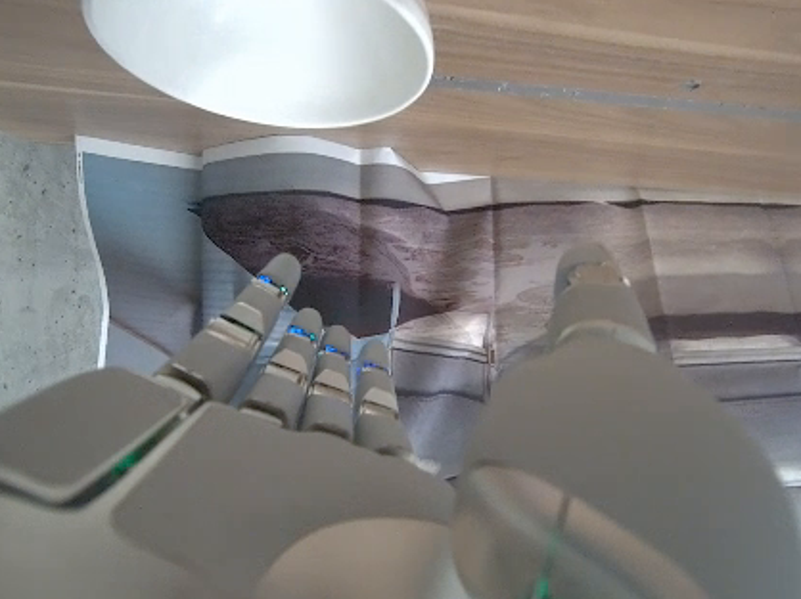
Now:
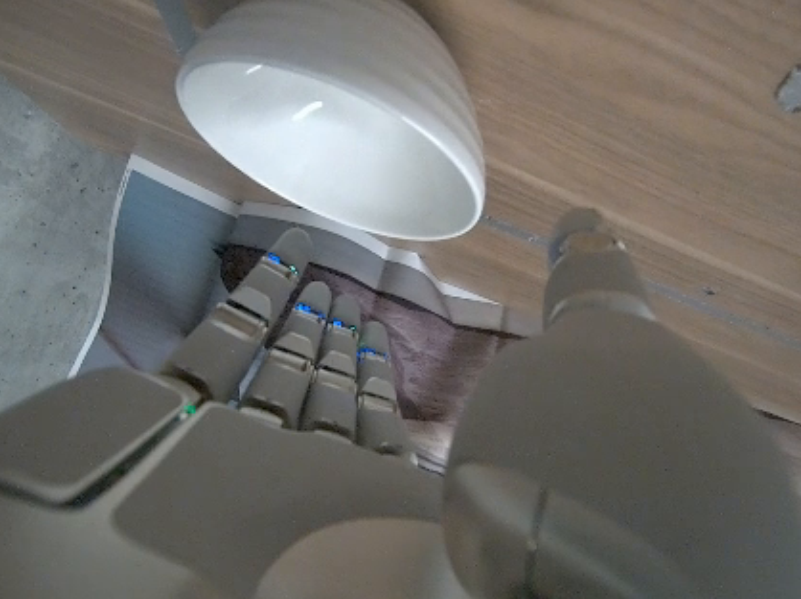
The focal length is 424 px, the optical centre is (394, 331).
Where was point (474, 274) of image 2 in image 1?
[453, 151]
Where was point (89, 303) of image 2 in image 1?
[92, 302]
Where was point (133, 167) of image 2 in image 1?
[82, 149]
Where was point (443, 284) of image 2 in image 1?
[424, 173]
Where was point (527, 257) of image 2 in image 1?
[503, 112]
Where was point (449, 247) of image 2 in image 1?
[420, 130]
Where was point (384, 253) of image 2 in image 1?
[356, 158]
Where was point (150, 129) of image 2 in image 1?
[84, 99]
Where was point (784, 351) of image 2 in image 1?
[783, 128]
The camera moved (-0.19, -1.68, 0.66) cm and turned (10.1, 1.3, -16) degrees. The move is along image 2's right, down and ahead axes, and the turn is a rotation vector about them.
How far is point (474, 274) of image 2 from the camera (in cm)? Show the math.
Same point in image 1: (453, 151)
Lens distortion: small, but non-square pixels can throw off triangulation
Depth by eye ≈ 51.9 cm
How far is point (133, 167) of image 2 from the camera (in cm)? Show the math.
Same point in image 1: (82, 149)
Lens distortion: small, but non-square pixels can throw off triangulation
Depth by eye ≈ 50.5 cm
